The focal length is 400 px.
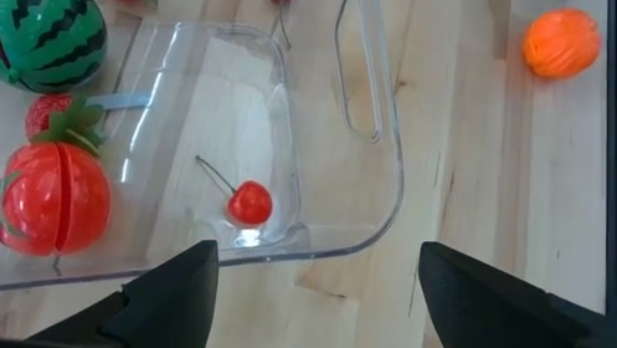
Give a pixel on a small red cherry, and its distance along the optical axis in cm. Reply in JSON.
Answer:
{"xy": [248, 201], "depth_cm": 22.1}

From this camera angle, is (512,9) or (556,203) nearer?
(556,203)

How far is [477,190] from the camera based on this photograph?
0.958 feet

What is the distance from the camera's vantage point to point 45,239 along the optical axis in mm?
168

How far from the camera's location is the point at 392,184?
0.275 meters

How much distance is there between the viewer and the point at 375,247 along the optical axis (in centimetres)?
26.1

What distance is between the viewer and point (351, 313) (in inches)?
9.68

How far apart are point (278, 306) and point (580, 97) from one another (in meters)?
0.296

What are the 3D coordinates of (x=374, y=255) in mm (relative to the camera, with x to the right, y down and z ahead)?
(42, 52, 259)

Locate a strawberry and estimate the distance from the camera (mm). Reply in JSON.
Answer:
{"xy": [55, 114], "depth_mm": 191}

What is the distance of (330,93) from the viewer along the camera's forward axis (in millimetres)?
278

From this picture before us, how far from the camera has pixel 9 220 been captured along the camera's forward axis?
0.532 ft

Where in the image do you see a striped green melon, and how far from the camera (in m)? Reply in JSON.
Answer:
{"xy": [34, 27], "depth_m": 0.176}

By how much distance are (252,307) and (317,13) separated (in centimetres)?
20.5

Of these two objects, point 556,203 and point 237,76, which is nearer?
point 237,76

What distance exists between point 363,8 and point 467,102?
104 mm

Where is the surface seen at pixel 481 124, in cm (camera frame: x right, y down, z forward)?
(12.7, -3.6, 30.7)

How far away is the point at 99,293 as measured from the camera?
0.687 ft

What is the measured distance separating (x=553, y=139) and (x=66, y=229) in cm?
33.7

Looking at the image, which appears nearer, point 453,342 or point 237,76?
point 453,342
